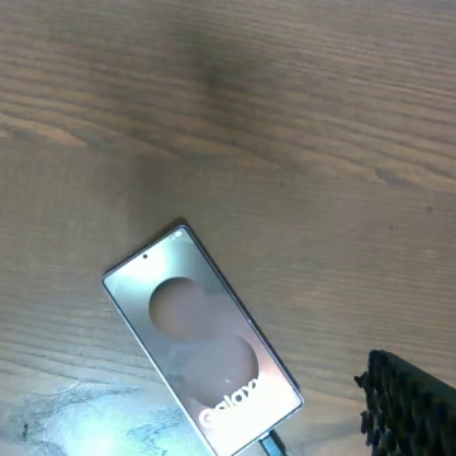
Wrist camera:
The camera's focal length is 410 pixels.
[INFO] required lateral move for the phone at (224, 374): Right.
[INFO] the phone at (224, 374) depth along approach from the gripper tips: 0.155 metres.
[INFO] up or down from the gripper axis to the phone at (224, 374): Down.
